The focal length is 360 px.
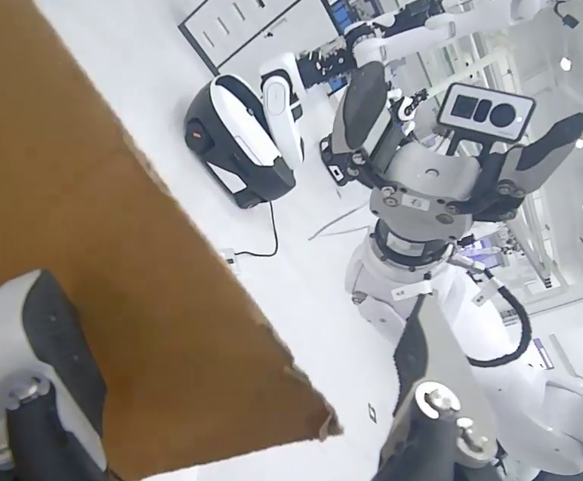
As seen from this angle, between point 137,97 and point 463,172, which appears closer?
point 463,172

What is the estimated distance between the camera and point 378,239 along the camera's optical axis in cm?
34.3

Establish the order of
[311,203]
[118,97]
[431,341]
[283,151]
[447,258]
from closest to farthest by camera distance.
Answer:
[431,341]
[447,258]
[118,97]
[283,151]
[311,203]

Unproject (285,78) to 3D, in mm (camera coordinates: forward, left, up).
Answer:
(1852, 33, 786)

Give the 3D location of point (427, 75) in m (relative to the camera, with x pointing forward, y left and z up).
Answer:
(7.357, -2.500, 3.047)

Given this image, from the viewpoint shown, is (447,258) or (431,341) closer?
(431,341)

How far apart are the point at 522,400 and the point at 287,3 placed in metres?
2.518

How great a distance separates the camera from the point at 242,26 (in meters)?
2.428

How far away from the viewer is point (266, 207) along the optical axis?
8.156ft

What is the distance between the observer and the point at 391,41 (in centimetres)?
162.0

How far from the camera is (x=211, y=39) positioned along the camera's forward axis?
2.489m

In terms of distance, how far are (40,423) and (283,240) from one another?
8.181 ft

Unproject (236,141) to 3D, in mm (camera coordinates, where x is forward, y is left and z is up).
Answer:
(1838, 273, 493)

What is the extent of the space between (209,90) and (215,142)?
0.837 feet

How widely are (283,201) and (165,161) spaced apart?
1289 mm

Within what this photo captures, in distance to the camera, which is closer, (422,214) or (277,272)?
(422,214)

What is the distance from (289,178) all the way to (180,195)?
27.08 inches

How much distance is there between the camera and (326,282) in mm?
2934

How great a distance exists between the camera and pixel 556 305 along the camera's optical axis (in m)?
6.838

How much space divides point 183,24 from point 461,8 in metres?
1.716

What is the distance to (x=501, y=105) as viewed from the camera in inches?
12.27

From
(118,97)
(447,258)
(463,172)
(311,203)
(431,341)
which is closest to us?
(431,341)

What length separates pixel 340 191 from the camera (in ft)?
14.883
